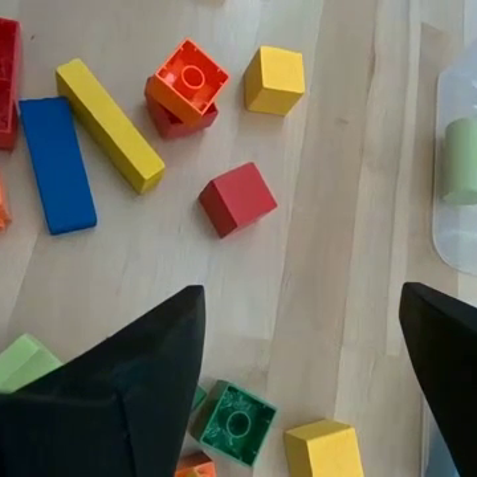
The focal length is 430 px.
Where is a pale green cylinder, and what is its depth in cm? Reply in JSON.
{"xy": [467, 160], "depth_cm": 31.3}
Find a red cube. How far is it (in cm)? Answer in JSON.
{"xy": [237, 199], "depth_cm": 24.1}
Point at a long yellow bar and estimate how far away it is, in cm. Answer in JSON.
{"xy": [109, 125], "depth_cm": 23.0}
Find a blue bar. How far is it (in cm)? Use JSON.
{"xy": [56, 164], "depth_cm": 22.5}
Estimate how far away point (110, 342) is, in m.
0.07
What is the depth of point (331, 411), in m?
0.26
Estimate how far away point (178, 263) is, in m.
0.25
